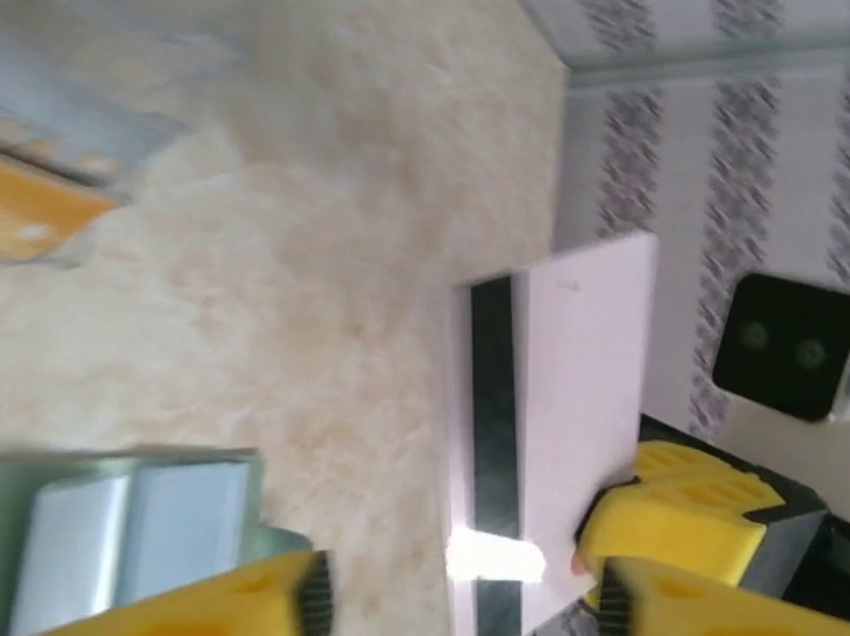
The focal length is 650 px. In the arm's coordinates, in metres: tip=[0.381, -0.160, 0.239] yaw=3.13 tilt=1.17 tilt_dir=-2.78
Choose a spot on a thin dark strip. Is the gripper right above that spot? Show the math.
Thin dark strip: pixel (494, 417)
Where the gripper would land: left of the picture
Error right in the picture ≈ 0.022 m
Error up in the picture ≈ 0.020 m
Picture right, in the arm's axes = (cos(yaw), sin(yaw)) = (cos(3.13), sin(3.13)) = (-1.000, 0.012)
Picture up, in the arm's axes = (-sin(yaw), cos(yaw)) = (-0.012, -1.000)
Move = error right · picture right + error up · picture up = 0.022 · (-1.000, 0.012) + 0.020 · (-0.012, -1.000) = (-0.022, -0.020) m
New position = tip + move = (0.381, -0.160) + (-0.022, -0.020) = (0.359, -0.180) m
Distance to move = √((-0.022)² + (-0.020)²) = 0.030 m
Lined up (within 0.02 m)? 0.030 ≥ 0.02, so no
